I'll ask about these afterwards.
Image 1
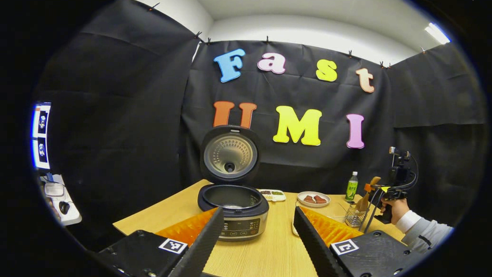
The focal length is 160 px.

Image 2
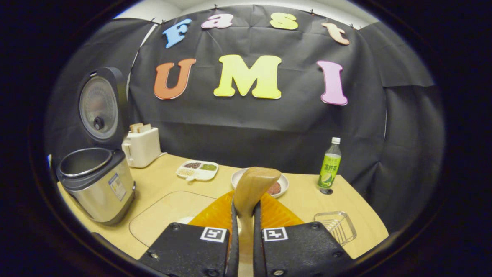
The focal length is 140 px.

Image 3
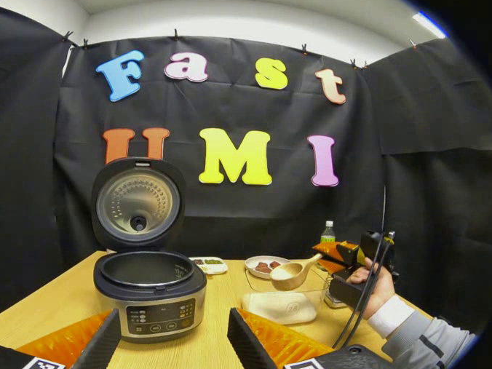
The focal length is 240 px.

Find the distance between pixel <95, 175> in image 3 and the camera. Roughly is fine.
915 millimeters
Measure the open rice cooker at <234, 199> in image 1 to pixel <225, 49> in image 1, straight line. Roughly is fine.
1330 millimeters
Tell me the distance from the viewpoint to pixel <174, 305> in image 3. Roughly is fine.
335 millimeters
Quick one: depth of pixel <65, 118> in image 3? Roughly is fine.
859 millimeters
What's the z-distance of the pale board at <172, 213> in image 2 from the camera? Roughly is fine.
259 millimeters
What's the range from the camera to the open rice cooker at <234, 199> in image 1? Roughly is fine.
527 millimeters
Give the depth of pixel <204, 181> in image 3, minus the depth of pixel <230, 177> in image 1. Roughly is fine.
503 millimeters
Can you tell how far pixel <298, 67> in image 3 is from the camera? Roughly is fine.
1225 millimeters
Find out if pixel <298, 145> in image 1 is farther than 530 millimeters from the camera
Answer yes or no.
Yes
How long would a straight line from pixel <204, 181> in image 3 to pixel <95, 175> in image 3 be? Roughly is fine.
527 millimeters
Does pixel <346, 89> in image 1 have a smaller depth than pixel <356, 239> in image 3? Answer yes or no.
Yes
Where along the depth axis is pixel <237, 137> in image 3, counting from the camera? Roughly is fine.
1123 millimeters
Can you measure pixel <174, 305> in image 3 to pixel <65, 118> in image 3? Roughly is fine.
1127 millimeters
